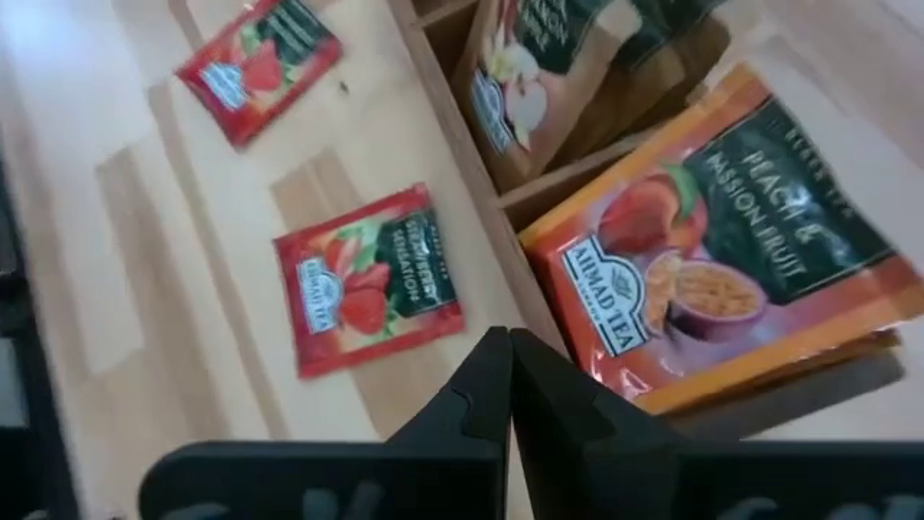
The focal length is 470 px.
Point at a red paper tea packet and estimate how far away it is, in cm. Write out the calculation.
Pixel: (373, 304)
Edges: (289, 302), (443, 257)
Apparent size = sqrt((443 - 289)^2 + (302 - 257)^2) = 160 px
Physical size: about 6.9 cm
Depth = focal length * physical size / apparent size = 470 * 6.9 / 160 = 20.3 cm
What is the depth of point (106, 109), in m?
0.260
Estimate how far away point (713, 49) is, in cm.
13.4
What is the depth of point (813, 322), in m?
0.110
